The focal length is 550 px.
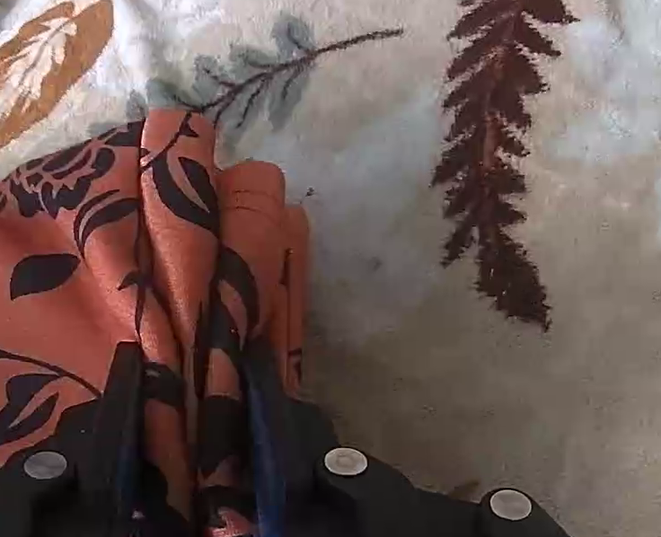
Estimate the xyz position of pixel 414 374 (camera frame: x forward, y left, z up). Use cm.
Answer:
(15.4, -2.4, -3.0)

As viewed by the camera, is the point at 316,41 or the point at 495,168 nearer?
the point at 495,168

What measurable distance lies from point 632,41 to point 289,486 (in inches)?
7.32

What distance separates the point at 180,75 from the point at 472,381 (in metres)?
0.176

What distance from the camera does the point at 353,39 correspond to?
0.681 feet

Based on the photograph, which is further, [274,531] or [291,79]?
[291,79]

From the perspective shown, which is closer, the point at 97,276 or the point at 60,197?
the point at 97,276

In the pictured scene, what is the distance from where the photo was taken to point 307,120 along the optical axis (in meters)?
0.199

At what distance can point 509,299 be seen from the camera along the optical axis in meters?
0.154

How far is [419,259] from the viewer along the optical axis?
0.167 m

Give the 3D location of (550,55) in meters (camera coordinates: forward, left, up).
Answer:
(0.179, -0.084, 0.072)

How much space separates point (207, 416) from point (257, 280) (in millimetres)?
34

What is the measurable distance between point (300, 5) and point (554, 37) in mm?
111

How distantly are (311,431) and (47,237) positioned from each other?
0.332ft

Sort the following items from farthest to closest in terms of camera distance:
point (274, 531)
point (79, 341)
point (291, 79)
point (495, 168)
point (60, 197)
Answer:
1. point (291, 79)
2. point (495, 168)
3. point (60, 197)
4. point (79, 341)
5. point (274, 531)

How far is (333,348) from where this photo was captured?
0.539 feet

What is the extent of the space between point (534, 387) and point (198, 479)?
0.091m

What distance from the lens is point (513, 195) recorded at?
16.6 cm

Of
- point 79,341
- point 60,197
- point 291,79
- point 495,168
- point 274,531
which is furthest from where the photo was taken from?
point 291,79

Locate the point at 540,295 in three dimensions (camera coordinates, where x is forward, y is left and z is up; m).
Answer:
(0.152, -0.061, -0.009)

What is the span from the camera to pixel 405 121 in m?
0.187

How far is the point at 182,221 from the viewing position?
0.125m

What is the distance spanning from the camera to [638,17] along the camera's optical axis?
17.1 centimetres
